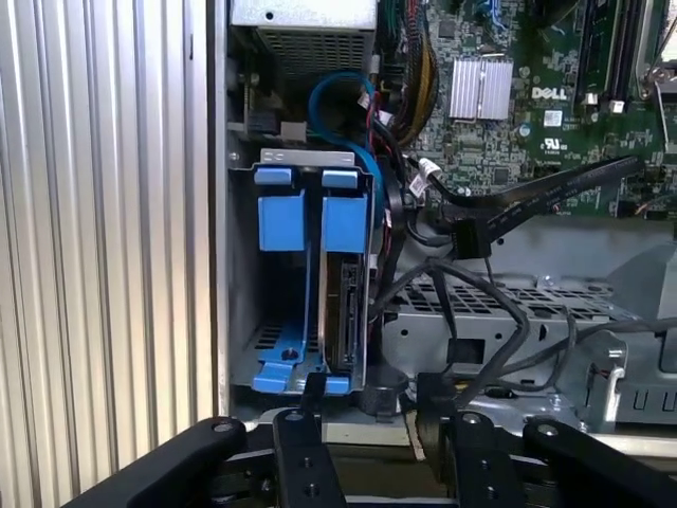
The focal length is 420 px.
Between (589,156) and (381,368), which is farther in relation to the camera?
(589,156)

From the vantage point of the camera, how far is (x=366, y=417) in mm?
212

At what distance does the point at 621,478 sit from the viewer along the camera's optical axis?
0.281ft

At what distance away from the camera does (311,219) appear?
0.703 feet

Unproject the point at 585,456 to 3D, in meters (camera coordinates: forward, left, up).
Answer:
(0.094, -0.056, -0.045)

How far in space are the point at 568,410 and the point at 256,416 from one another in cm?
17.9

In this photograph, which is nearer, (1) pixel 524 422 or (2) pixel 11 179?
(1) pixel 524 422

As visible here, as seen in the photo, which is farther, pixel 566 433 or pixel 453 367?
pixel 453 367

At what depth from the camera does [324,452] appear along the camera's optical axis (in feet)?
0.304

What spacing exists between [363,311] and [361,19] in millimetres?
135

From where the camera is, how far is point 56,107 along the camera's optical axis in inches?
13.35

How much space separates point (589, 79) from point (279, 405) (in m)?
0.305

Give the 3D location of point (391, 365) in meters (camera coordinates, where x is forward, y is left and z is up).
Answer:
(0.272, -0.034, -0.070)

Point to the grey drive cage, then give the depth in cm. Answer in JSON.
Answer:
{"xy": [363, 328], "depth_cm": 21.8}

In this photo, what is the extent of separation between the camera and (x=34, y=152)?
0.346 m

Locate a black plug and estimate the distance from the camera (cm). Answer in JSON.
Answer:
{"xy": [471, 236], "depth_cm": 14.1}

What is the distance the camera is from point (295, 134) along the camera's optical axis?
245mm

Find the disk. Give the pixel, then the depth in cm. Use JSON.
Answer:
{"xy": [344, 307], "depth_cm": 21.2}

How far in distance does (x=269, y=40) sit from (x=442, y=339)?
197 mm

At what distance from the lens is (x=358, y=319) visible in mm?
217
